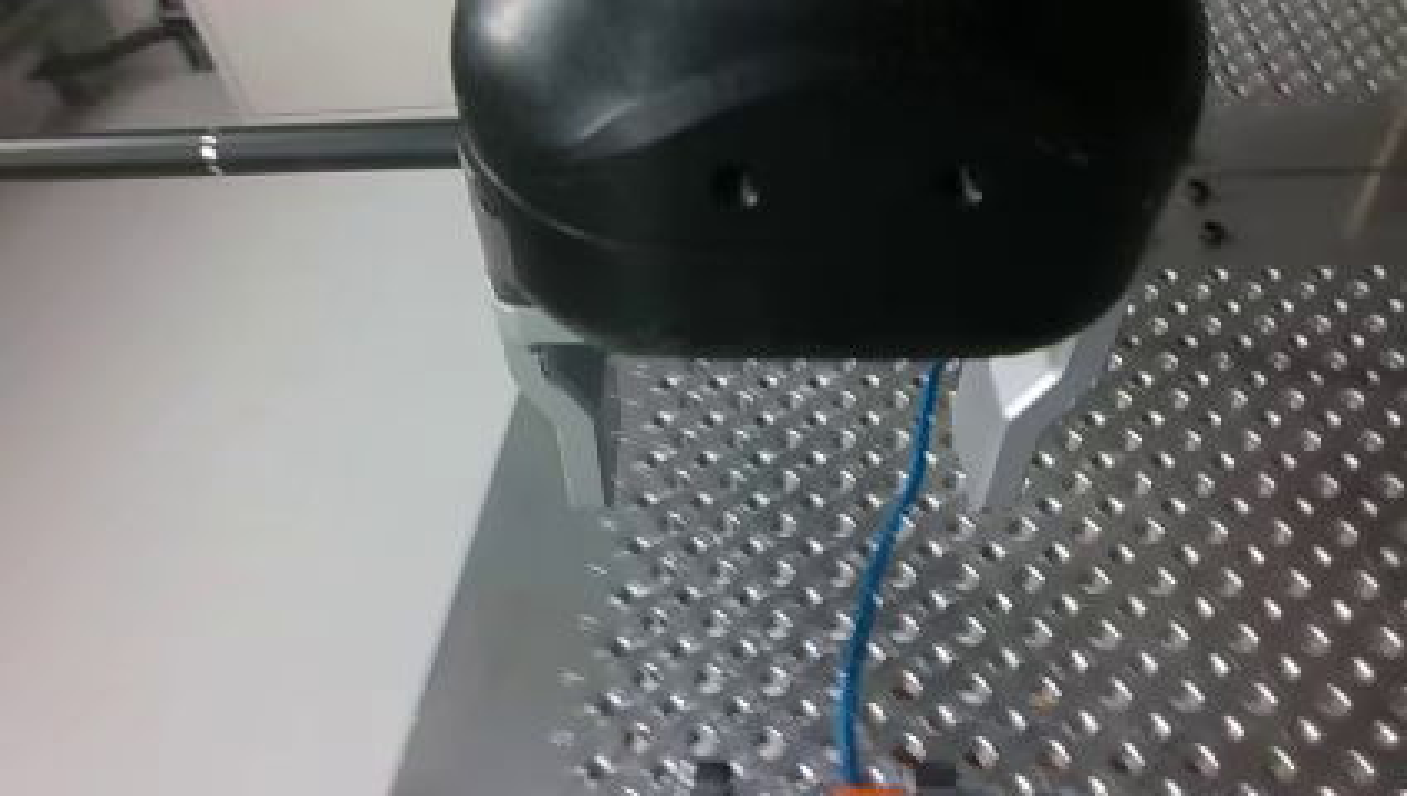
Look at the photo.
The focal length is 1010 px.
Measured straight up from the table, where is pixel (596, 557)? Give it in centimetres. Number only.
0.0
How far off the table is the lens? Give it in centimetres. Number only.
29.1
